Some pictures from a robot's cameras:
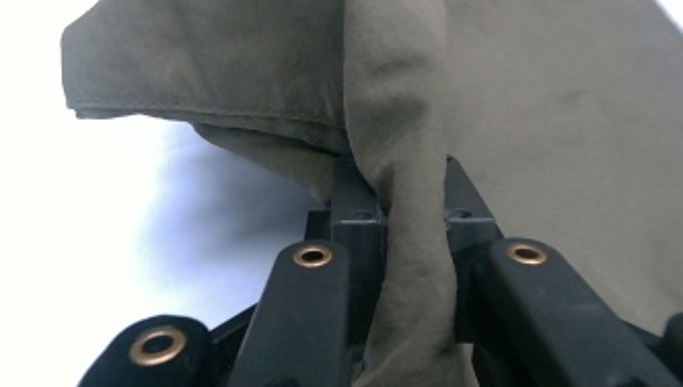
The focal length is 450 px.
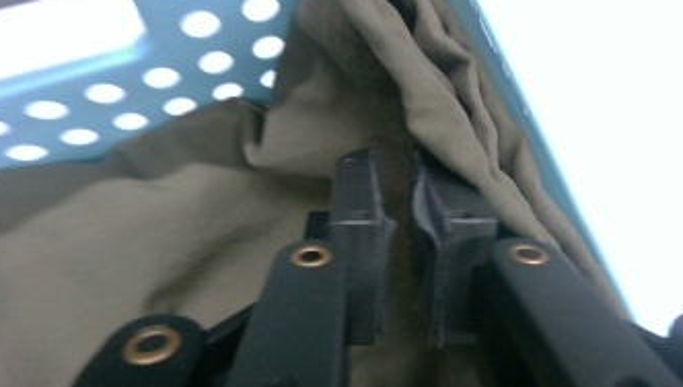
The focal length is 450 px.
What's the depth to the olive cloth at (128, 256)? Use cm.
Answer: ~13.8 centimetres.
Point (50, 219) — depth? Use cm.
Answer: ~13.6 centimetres.
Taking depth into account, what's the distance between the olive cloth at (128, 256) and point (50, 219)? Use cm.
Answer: ~2.5 centimetres.
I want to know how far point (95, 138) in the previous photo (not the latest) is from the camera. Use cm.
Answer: ~15.3 centimetres.
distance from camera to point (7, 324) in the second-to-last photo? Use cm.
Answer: ~12.2 centimetres.
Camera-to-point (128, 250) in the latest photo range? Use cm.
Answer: ~13.8 centimetres.
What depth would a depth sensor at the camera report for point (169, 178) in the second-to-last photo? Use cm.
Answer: ~15.0 centimetres.
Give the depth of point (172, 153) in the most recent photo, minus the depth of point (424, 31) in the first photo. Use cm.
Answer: 4.9 centimetres.
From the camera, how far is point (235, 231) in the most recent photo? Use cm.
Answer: ~14.6 centimetres.
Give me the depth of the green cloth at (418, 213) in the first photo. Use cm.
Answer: ~8.0 centimetres.
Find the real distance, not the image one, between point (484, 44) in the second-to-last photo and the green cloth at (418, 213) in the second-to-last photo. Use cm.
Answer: ~14.5 centimetres.
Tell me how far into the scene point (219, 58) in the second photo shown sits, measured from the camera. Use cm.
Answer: ~12.6 centimetres.
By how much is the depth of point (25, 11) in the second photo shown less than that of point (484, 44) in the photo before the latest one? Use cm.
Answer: 10.4 centimetres.
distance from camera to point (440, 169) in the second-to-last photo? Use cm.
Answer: ~8.6 centimetres.
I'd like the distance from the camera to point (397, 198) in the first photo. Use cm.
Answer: ~8.2 centimetres.
